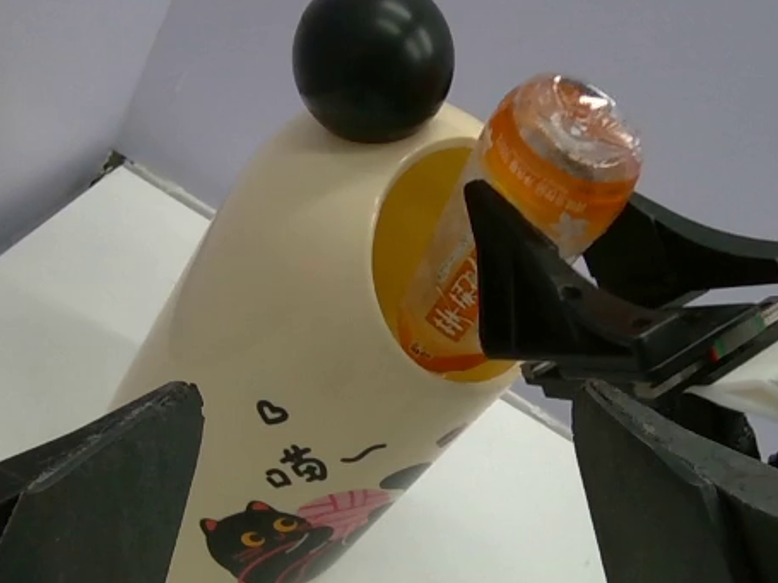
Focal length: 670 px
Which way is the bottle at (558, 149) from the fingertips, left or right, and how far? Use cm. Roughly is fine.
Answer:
right 6 cm
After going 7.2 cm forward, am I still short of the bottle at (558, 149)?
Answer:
yep
